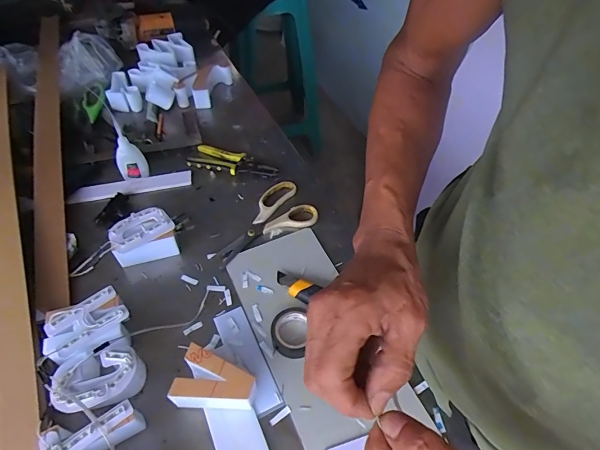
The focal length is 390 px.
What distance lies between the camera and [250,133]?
2.443ft

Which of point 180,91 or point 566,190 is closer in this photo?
point 566,190

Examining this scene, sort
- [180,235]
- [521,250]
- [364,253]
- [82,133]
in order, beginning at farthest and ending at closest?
[82,133] → [180,235] → [364,253] → [521,250]

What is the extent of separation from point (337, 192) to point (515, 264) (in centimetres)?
162.5

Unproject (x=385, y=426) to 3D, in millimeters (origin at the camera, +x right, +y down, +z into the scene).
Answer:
(54, 126, 243)

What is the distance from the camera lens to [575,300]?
204mm

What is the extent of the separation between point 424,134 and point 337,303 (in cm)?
21.3

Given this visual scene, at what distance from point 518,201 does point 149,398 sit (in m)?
0.43

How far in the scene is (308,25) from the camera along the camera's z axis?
5.034 feet

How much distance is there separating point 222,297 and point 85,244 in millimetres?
229

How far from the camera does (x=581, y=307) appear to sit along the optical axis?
0.666ft

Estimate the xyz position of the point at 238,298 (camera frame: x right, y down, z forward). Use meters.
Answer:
(-0.083, 0.099, 0.525)

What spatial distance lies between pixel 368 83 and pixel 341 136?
0.28 m

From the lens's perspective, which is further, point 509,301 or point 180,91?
point 180,91

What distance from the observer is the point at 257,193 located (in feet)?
2.15

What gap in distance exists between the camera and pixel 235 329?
0.49 m

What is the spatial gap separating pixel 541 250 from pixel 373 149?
188 millimetres

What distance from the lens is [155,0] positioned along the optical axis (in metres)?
1.09

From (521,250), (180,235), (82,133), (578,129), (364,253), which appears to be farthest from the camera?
(82,133)

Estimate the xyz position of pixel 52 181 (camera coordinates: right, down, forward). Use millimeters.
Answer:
(-395, -69, 620)

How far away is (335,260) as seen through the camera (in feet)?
1.85

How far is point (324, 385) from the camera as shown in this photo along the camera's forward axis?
0.770ft

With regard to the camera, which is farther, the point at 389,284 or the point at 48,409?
the point at 48,409
